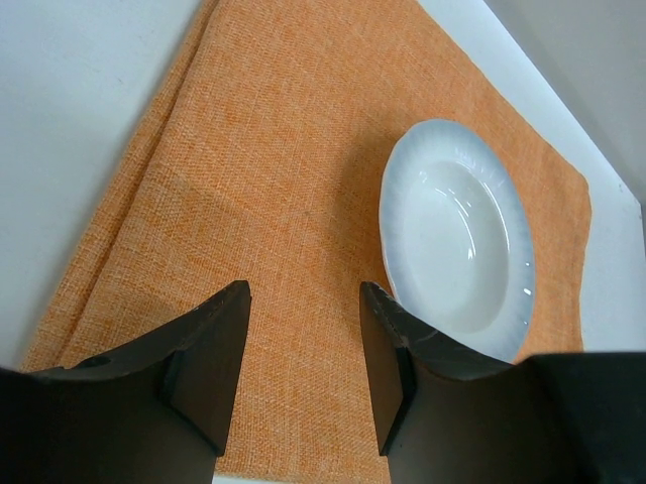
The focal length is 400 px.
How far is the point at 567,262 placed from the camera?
1.434 feet

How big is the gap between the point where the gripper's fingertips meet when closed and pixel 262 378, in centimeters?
7.3

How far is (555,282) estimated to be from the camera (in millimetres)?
421

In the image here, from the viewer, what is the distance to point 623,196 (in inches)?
26.68

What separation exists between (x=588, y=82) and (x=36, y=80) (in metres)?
0.635

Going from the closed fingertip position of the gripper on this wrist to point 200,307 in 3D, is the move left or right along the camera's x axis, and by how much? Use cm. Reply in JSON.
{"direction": "left", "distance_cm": 3.1}

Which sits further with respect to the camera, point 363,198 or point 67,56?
point 363,198

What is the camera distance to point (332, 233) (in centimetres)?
24.1

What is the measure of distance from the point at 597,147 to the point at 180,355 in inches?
29.39

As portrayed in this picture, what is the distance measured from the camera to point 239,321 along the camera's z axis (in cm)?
13.4

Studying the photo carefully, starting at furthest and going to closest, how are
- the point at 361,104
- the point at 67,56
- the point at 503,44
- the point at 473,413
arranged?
the point at 503,44 > the point at 361,104 > the point at 67,56 > the point at 473,413

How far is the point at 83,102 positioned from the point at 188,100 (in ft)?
0.148

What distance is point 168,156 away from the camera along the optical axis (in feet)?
0.586

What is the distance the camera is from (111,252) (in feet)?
0.523

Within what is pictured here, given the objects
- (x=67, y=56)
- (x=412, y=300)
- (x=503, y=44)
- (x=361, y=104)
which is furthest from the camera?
(x=503, y=44)

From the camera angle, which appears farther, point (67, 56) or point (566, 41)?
point (566, 41)

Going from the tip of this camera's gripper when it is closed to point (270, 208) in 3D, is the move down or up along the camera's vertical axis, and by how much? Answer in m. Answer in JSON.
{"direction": "up", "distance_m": 0.038}

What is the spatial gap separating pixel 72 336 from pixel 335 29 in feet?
0.798

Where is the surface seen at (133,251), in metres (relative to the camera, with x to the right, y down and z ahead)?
(-0.080, 0.002, 0.163)

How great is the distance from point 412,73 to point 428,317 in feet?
0.643

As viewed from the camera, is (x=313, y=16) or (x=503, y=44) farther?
(x=503, y=44)

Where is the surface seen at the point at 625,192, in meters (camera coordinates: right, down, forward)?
(0.525, -0.098, 0.685)

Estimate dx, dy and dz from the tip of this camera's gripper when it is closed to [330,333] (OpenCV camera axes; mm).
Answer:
(9, 33, 79)

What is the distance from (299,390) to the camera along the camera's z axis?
0.207m

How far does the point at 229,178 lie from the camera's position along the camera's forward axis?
0.202m

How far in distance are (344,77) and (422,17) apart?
0.125 m

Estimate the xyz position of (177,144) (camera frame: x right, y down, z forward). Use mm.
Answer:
(-69, -48, 182)
